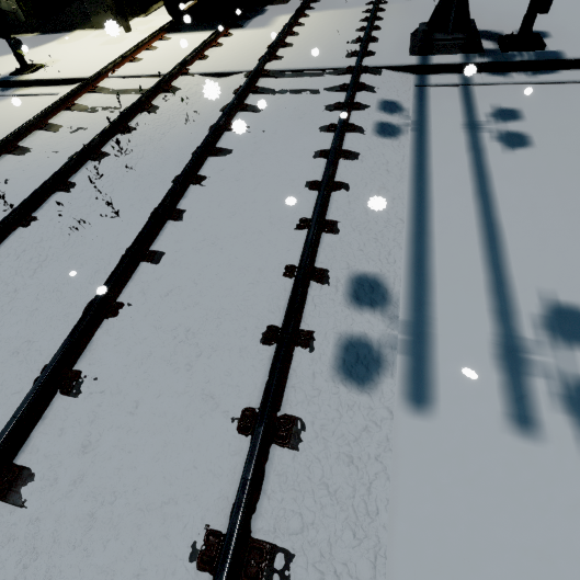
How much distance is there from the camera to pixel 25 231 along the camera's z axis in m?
4.86

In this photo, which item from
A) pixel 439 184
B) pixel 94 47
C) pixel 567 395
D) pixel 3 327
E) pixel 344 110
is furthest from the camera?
pixel 94 47

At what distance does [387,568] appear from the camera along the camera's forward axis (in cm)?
244

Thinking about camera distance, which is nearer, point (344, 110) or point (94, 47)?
point (344, 110)

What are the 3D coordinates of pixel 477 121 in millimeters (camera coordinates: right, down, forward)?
(3044, -2766, 5823)

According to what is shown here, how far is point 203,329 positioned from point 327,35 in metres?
8.53

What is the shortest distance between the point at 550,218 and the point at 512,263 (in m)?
0.94

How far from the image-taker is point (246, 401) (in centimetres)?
301

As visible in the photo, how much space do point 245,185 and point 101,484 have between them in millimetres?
3875

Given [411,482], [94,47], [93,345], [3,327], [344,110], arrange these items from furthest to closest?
[94,47], [344,110], [3,327], [93,345], [411,482]

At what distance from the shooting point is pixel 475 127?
5.71m

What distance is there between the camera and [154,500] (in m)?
2.63

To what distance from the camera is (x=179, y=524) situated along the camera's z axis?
8.20ft

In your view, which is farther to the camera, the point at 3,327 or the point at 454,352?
the point at 3,327

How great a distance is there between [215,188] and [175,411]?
3.25 meters

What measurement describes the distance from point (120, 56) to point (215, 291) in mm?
8576

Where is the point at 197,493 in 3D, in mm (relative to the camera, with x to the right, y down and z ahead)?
(-687, 1502, 2617)

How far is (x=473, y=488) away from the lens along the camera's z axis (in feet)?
8.83

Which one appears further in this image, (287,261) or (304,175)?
(304,175)

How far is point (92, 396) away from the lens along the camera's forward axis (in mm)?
3187

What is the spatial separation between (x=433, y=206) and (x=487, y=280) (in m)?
1.27

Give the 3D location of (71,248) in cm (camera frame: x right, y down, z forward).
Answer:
(-299, -57, 459)

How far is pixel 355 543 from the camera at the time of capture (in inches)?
96.8
